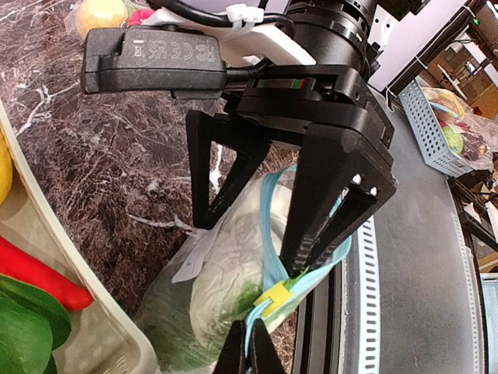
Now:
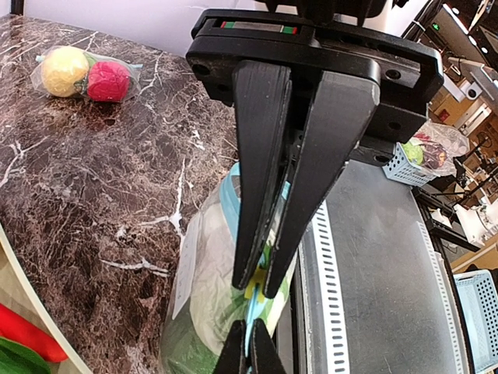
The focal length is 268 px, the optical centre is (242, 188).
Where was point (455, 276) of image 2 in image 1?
[481, 275]
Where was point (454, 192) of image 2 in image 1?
[480, 192]
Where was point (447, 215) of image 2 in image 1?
[478, 211]
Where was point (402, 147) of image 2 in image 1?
[444, 134]
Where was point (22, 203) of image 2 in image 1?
[44, 149]
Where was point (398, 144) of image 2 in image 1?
[439, 129]
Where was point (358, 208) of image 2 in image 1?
[398, 189]
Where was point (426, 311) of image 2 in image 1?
[453, 306]
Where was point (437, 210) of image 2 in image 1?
[470, 204]
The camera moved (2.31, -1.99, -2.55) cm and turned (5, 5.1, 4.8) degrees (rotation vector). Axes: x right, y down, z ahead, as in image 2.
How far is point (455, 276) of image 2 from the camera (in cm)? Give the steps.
In image 1: (481, 275)
Lens distortion: too large to triangulate
Depth ~ 53.4 cm
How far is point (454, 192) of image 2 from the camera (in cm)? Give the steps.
In image 1: (480, 192)
Lens distortion: too large to triangulate
Depth ~ 294.3 cm
